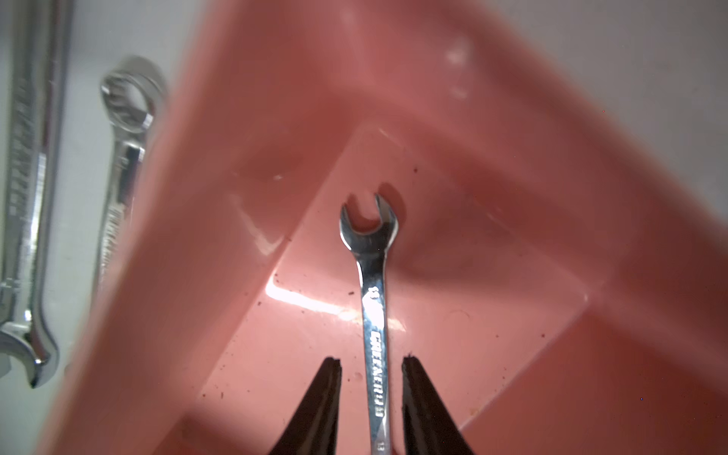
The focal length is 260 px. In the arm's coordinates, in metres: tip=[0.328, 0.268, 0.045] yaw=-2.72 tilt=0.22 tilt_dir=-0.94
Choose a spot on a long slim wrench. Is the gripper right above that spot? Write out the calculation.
Long slim wrench: at (370, 245)
Spot straight below the gripper: (368, 316)
Error right in the image ~ 0.001 m
Error up in the image ~ 0.036 m
Image right, in the arm's axes = (cos(yaw), sin(yaw)) = (cos(-2.72), sin(-2.72)) = (-0.912, -0.409)
Image up, in the arm's axes = (-sin(yaw), cos(yaw)) = (0.409, -0.912)
Move = error right * image right + error up * image up = 0.001 * (-0.912, -0.409) + 0.036 * (0.409, -0.912) = (0.014, -0.033) m
Goal = tip + move = (0.328, 0.268) + (0.014, -0.033) = (0.342, 0.235) m
Distance to move = sqrt(0.014**2 + (-0.033)**2) = 0.036 m
Lined up (within 0.02 m)? 0.036 >= 0.02, so no
